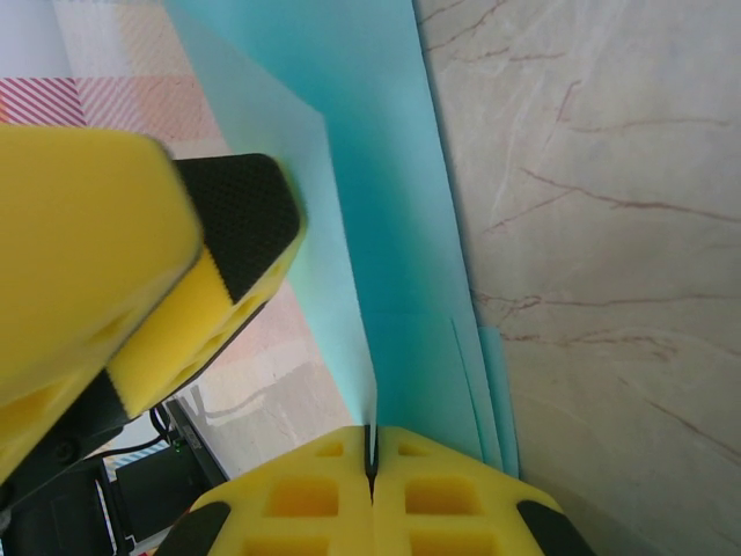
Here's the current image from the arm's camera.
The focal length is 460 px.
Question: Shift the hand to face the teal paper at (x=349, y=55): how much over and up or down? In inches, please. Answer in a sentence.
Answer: 0.2 inches to the left and 2.9 inches up should do it.

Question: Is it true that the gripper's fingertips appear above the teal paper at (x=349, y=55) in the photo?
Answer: No.

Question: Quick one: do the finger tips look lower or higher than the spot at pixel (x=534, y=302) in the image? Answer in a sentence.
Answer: In the image, the finger tips appear lower than the spot at pixel (x=534, y=302).

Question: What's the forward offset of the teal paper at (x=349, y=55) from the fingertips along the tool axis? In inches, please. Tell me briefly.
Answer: About 1.0 inches.

